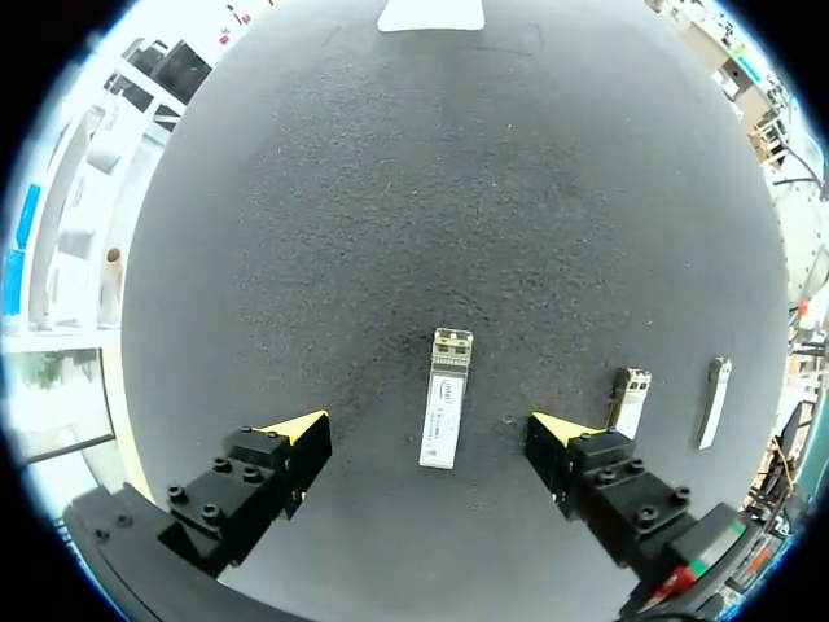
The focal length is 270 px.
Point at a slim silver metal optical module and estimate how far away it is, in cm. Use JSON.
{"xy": [454, 344], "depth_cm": 10.0}
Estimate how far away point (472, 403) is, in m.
0.107
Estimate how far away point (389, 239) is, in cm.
11.1
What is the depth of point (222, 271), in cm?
11.9
